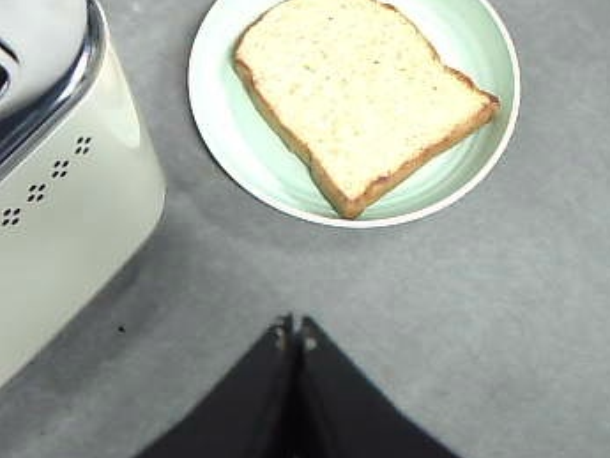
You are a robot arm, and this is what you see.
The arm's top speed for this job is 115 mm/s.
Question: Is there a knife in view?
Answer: No, there isn't one.

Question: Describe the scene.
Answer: A slice of bread lies on a pale green plate on a grey surface. To the left is part of a cream-coloured appliance with shiny metal trim and small dark holes, and dark gripper fingers show at the bottom.

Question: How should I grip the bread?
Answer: Hold it gently by its crust edges so the soft slice doesn't get squashed or torn.

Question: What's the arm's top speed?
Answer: The arm's top speed is 115 mm/s.

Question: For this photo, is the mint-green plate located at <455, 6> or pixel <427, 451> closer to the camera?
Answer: Pixel <427, 451>

